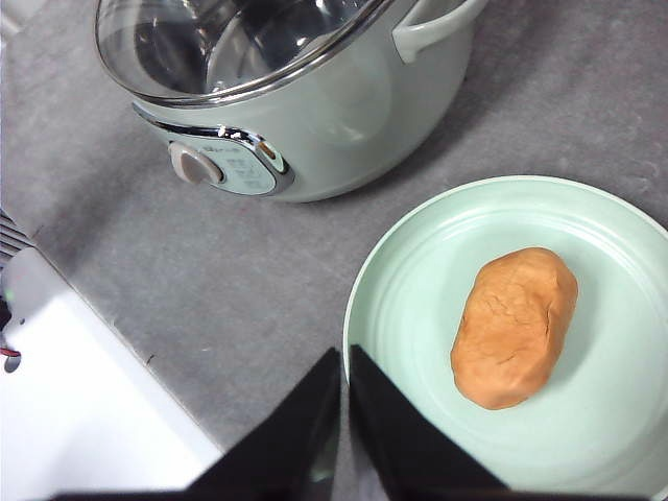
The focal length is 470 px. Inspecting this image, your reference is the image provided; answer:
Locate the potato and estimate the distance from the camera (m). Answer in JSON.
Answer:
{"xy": [515, 326], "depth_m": 0.234}

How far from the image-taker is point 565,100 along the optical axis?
1.104 feet

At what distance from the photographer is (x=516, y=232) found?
30.6 centimetres

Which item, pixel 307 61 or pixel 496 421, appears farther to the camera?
pixel 496 421

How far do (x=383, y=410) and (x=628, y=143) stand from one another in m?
0.300

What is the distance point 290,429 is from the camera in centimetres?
8.3

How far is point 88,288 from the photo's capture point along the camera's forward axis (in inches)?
16.85

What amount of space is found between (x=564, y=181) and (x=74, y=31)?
24.62 inches

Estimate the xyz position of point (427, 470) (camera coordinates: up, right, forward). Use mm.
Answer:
(-33, 13, 71)

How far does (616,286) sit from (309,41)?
1.005ft

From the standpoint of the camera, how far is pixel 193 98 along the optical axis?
27.1 centimetres

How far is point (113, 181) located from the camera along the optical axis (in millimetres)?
473

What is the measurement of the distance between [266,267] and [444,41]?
8.00 inches

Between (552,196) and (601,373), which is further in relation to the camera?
(552,196)

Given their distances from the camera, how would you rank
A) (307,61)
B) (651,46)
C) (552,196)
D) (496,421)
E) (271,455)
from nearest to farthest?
(271,455)
(307,61)
(496,421)
(552,196)
(651,46)

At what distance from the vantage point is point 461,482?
0.068 m

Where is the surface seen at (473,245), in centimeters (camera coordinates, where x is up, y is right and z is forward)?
(0.2, 8.6, 31.3)

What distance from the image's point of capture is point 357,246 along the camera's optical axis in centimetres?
35.0
